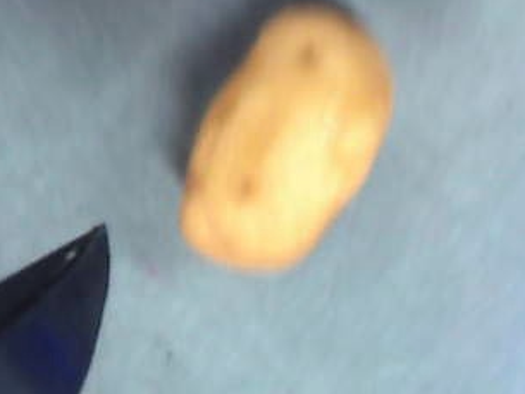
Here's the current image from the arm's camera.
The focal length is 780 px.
> What gripper opening do I need for the potato at [286, 136]? No need to be exact.
6 cm.
> What length does the potato at [286, 136] have? No need to be exact.
9 cm.
> Depth to the potato at [286, 136], please. No need to be exact.
24 cm.
